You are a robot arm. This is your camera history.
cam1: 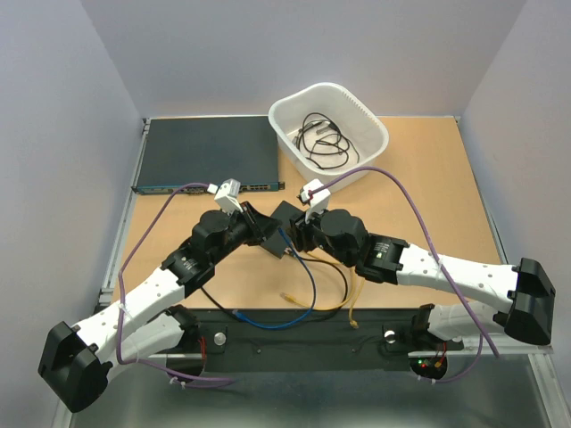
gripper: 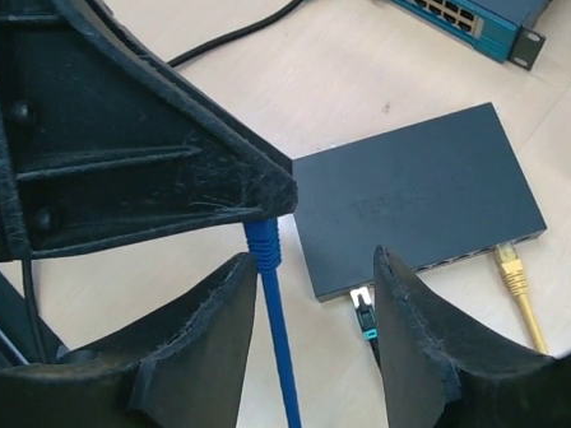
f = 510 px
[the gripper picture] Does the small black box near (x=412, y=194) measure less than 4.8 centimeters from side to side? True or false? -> false
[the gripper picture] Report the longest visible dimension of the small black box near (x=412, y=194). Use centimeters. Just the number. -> 15.5
